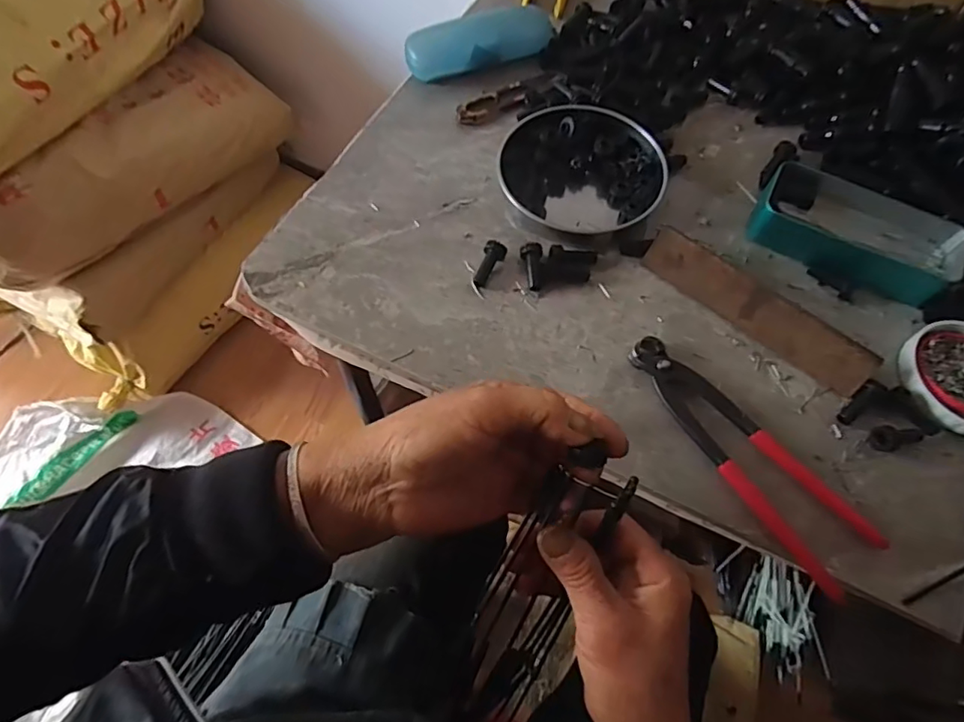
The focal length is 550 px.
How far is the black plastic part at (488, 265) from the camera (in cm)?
43.0
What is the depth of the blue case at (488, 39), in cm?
53.5
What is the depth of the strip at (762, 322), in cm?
41.2
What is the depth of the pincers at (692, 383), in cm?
36.8
